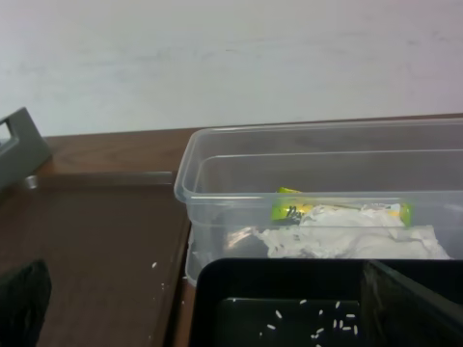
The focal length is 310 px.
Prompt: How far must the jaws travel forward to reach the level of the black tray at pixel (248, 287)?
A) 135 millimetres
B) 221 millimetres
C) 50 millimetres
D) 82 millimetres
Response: A

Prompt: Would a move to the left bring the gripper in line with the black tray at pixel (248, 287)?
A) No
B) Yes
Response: A

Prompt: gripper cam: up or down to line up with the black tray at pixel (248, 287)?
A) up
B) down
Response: B

